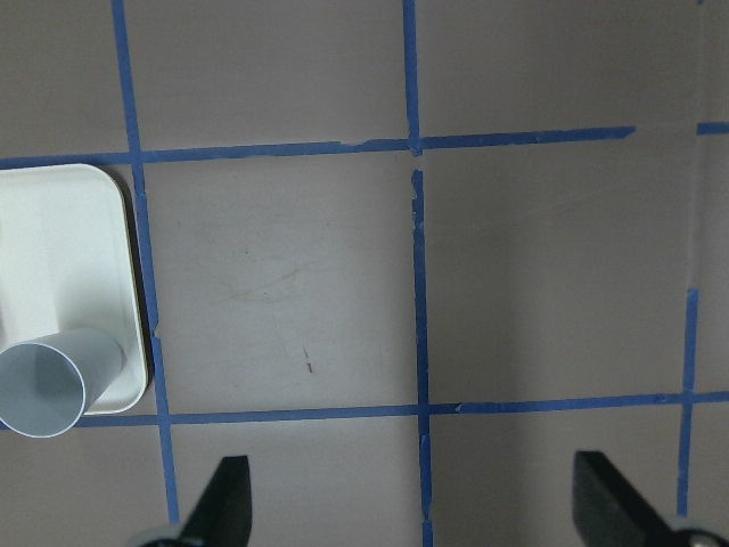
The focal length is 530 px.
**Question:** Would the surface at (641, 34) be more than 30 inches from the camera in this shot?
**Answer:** No

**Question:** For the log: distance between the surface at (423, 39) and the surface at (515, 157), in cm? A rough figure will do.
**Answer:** Around 13 centimetres

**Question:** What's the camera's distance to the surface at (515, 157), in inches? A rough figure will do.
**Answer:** Around 18 inches

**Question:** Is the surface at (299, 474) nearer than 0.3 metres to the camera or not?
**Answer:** No

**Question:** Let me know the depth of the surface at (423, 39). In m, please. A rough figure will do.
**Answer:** Around 0.44 metres

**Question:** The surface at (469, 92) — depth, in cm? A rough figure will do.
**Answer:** Around 44 centimetres

